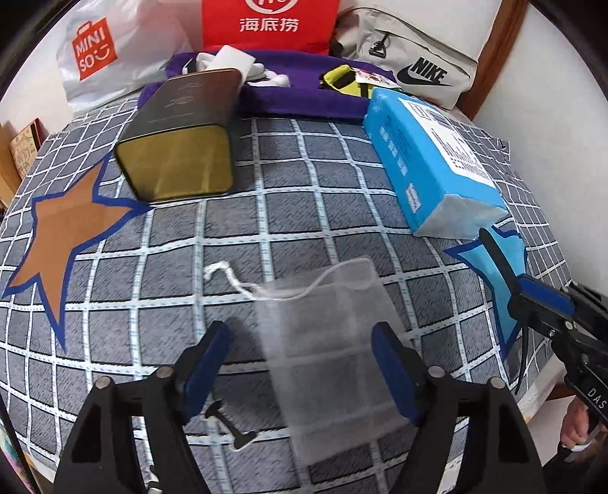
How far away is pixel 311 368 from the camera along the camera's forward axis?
118 millimetres

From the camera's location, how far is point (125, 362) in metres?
0.10

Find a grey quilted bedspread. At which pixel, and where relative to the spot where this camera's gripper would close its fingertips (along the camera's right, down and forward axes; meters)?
[304, 227], offset (0.003, -0.059, 0.026)

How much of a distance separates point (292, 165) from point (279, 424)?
18.4 cm

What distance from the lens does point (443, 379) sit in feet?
0.21

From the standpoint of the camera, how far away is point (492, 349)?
13.5 centimetres

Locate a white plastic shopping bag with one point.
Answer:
[95,57]

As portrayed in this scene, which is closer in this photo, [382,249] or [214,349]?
[214,349]

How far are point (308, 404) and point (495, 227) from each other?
26.5 centimetres

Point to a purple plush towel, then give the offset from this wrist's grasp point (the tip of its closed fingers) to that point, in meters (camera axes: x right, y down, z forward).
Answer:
(300, 99), offset (0.000, -0.204, 0.065)

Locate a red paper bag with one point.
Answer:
[269, 22]

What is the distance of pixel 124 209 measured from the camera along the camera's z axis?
141 mm

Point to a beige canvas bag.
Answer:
(414, 64)

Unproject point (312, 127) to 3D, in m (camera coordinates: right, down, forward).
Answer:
(0.013, -0.142, 0.213)

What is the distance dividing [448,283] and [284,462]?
16.3cm

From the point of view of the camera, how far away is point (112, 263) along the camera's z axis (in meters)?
0.12

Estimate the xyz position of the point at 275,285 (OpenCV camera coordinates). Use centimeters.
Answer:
(-1.4, 1.2, 13.5)

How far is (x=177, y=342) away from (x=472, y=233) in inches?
9.50

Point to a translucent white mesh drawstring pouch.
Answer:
(330,342)

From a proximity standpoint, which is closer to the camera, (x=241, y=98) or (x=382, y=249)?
(x=382, y=249)

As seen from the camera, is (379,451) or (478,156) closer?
(379,451)

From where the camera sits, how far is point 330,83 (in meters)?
0.23

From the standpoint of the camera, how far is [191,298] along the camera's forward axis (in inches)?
4.80
